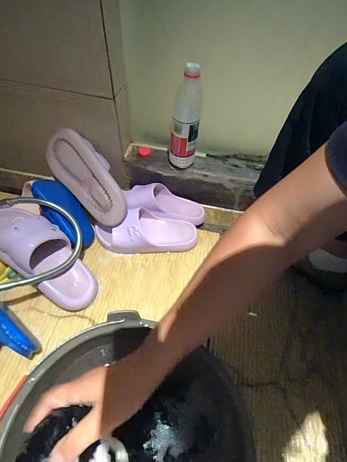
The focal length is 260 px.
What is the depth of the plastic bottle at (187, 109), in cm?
56.0
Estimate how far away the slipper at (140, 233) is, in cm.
61.5
